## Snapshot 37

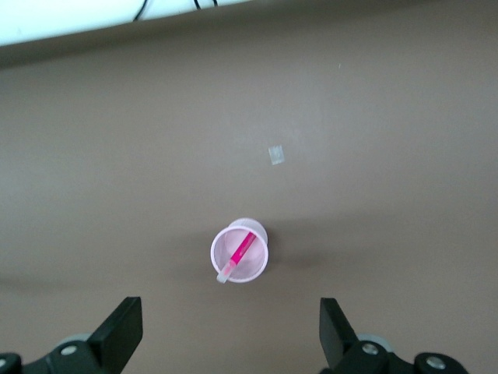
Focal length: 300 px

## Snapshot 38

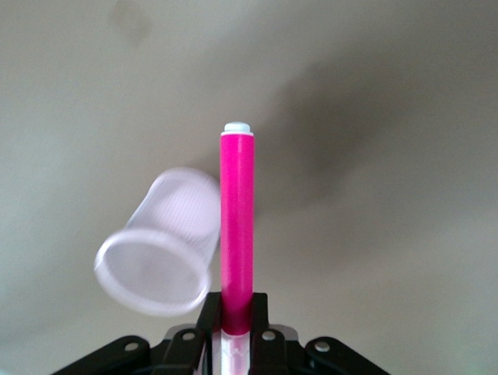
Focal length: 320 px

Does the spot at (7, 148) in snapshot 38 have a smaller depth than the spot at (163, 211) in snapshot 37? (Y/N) Y.
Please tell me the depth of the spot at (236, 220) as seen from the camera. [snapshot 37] 55.3 centimetres.
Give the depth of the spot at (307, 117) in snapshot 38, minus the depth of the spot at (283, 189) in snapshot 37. -29.1 centimetres.
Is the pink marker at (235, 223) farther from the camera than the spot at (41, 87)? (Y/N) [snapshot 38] N.
